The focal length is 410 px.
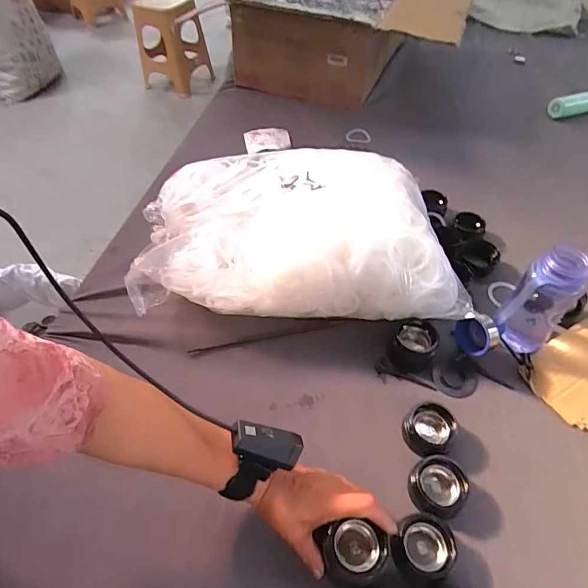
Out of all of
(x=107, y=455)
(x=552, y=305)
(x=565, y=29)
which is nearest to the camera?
(x=107, y=455)

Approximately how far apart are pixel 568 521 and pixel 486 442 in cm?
12.1

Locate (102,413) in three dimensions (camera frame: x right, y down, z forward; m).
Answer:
(-0.171, 0.107, 0.368)

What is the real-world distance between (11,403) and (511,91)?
1.449 metres

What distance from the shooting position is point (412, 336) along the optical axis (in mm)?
624

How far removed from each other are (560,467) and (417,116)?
3.099 ft

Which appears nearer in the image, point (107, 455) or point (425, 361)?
point (107, 455)

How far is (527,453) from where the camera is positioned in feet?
1.768

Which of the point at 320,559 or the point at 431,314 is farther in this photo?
the point at 431,314

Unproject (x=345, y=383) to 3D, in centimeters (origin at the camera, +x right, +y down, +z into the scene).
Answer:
(7.3, 12.9, 59.1)

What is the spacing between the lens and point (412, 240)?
0.567 m

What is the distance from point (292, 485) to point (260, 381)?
0.606 ft

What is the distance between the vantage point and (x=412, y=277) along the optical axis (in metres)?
0.560

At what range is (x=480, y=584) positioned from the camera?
452 millimetres

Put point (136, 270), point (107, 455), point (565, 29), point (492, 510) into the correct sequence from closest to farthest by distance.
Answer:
point (107, 455)
point (492, 510)
point (136, 270)
point (565, 29)

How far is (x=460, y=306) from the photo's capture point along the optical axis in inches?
22.72

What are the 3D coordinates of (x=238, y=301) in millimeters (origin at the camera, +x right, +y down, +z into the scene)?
(-81, 11, 603)

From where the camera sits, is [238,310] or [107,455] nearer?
[107,455]

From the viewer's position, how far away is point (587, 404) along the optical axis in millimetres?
568

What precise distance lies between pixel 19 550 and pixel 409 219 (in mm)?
633

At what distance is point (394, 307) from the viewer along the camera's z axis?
583mm

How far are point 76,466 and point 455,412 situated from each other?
19.20 inches

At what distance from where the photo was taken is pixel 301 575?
0.465 metres
